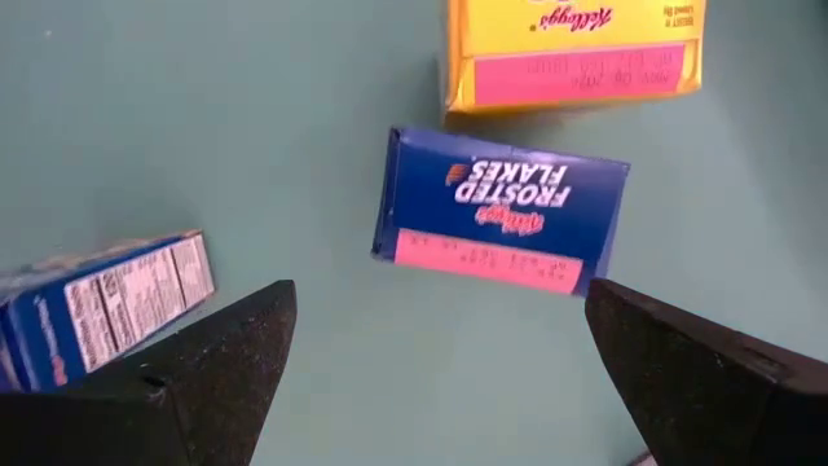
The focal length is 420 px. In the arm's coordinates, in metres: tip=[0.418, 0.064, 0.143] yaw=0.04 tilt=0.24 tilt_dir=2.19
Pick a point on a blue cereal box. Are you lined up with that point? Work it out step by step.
Blue cereal box: pixel (498, 211)
Spot straight below the gripper: (453, 284)
Error right in the picture ≈ 0.013 m
Error up in the picture ≈ 0.023 m
Picture right, in the arm's axes = (cos(yaw), sin(yaw)) = (cos(0.04), sin(0.04)) = (0.999, 0.040)
Picture up, in the arm's axes = (-sin(yaw), cos(yaw)) = (-0.040, 0.999)
Move = error right × picture right + error up × picture up = 0.013 × (0.999, 0.040) + 0.023 × (-0.040, 0.999) = (0.012, 0.023) m
New position = tip + move = (0.418, 0.064) + (0.012, 0.023) = (0.430, 0.087) m
Length of the move = √(0.012² + 0.023²) = 0.026 m
Lined up (within 0.02 m)? 0.026 ≥ 0.02, so no
